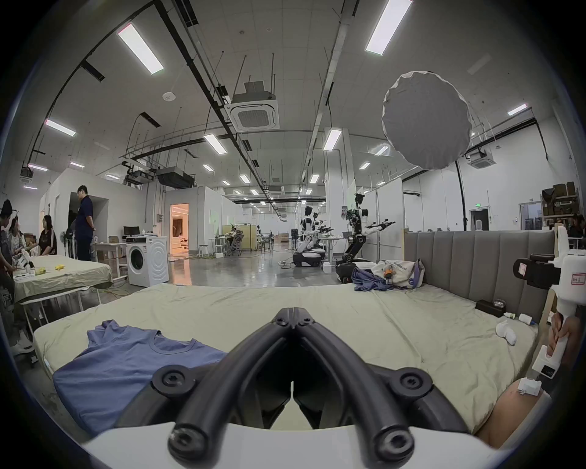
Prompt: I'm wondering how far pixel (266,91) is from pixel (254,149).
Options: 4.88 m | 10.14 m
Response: 4.88 m

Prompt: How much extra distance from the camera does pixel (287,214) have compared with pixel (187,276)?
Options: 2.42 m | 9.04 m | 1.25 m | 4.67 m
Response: 4.67 m

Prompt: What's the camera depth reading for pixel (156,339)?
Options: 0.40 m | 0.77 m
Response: 0.40 m

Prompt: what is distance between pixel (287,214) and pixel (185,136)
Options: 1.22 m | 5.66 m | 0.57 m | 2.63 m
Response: 5.66 m

